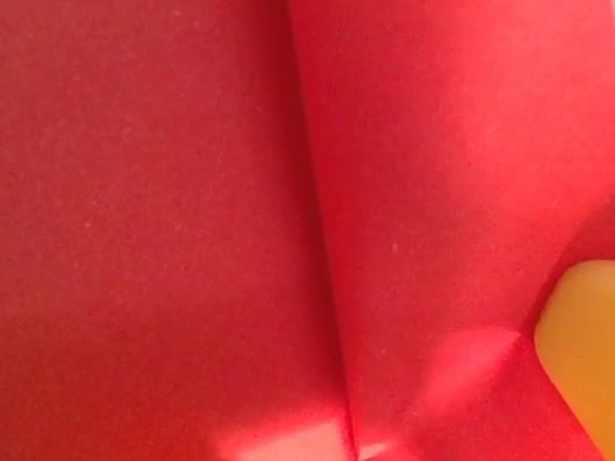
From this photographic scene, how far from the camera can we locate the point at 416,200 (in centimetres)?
8.9

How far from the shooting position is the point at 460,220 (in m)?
0.092

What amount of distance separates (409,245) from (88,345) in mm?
43

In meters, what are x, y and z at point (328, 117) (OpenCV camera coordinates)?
(0.003, -0.014, 0.084)

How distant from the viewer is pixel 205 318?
0.081 metres

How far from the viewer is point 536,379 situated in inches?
3.97

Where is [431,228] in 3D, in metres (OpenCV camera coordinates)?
(0.017, 0.000, 0.091)

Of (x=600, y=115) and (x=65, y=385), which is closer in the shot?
(x=65, y=385)

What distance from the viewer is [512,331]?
0.100m

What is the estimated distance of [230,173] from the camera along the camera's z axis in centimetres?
7.9

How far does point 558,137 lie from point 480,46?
2.0 centimetres

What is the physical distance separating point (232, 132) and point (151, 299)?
2.1 cm

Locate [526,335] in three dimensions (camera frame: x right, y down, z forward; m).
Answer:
(0.034, 0.016, 0.101)

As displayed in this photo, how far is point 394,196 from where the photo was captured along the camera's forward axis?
3.48 inches

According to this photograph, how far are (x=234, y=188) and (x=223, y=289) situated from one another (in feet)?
0.041

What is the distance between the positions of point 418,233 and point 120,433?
4.6 centimetres

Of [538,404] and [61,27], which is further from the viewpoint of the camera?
[538,404]

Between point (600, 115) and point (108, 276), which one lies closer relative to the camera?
point (108, 276)

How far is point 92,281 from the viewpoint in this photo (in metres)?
0.074

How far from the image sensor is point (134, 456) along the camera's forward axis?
0.261 feet

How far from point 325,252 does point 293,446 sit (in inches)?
1.09
